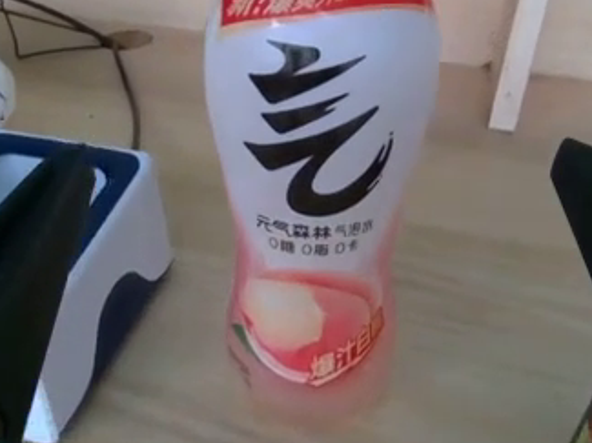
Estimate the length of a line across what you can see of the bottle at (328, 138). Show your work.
Physical size ≈ 5.6 cm
Endpoints: (215, 138), (421, 138)
Apparent size = 421 - 215 = 206 px
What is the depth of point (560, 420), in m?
0.247
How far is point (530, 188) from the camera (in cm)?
37.3
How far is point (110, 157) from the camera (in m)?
0.277
